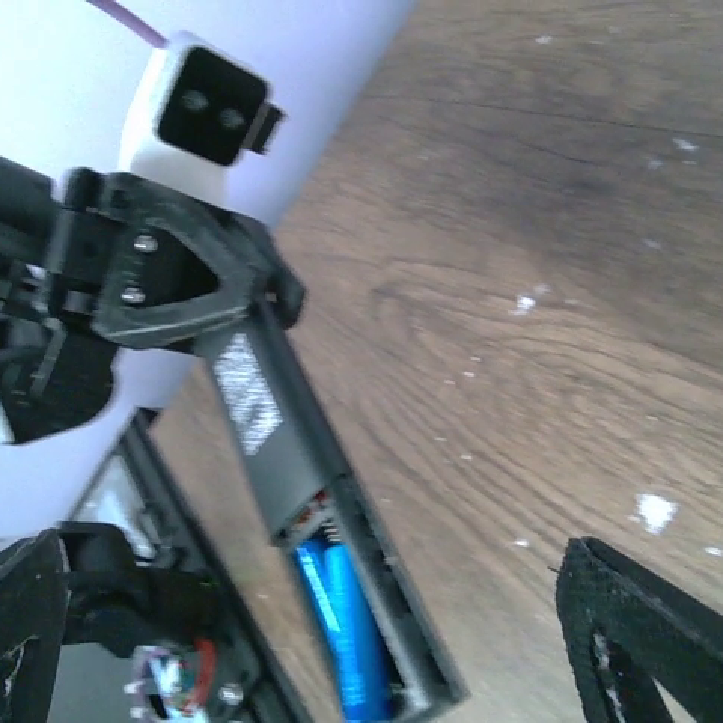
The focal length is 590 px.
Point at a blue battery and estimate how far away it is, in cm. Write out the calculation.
Location: (359, 648)
Edge pixels: (337, 635), (377, 630)
Apparent size = √((377 - 337)² + (635 - 630)²) = 40 px
Physical size ≈ 1.0 cm
Distance = focal length · physical size / apparent size = 590 · 1.0 / 40 = 14.8 cm
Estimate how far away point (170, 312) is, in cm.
22.1
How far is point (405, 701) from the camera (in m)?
0.133
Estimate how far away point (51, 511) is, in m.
0.779
